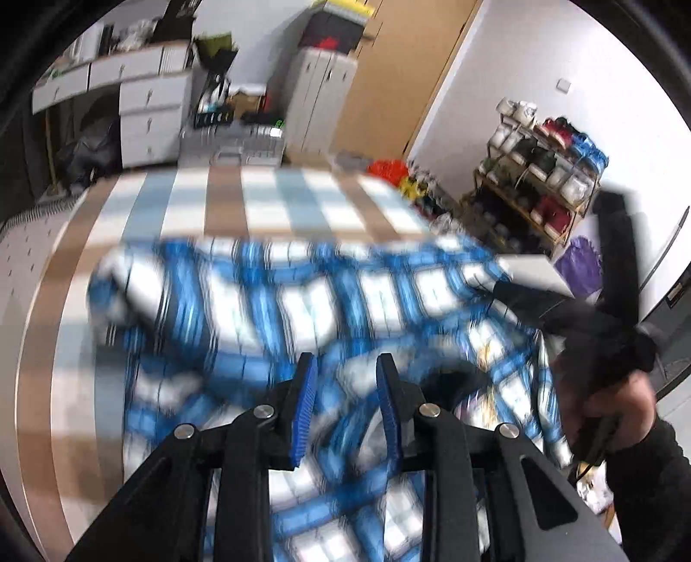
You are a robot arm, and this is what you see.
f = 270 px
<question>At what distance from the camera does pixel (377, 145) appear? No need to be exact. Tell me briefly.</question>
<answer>Roughly 179 cm.</answer>
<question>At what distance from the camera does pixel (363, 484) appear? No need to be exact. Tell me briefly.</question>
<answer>Roughly 18 cm.</answer>
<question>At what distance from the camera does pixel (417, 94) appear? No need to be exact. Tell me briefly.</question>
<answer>Roughly 149 cm.</answer>
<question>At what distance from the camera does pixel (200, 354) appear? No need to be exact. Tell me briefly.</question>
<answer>Roughly 21 cm.</answer>
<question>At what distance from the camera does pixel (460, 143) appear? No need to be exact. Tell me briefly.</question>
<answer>Roughly 160 cm.</answer>
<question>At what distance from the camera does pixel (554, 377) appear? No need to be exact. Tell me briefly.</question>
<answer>Roughly 32 cm.</answer>
